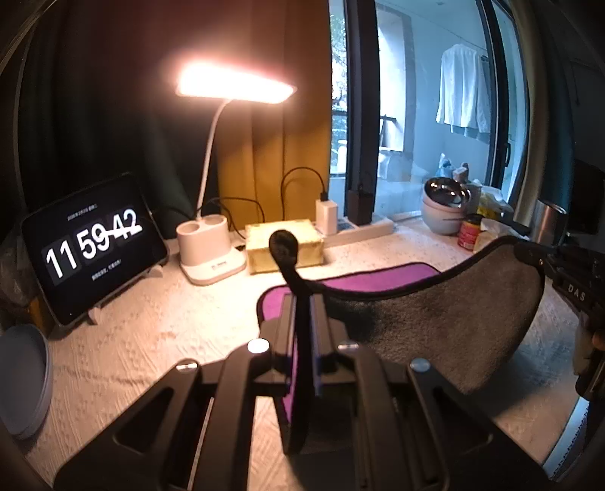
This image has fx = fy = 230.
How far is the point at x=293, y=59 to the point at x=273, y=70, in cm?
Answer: 4.4 cm
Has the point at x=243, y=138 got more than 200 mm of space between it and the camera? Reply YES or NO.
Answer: YES
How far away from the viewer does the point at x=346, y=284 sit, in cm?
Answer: 32.9 cm
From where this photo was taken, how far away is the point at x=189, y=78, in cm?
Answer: 15.9 cm
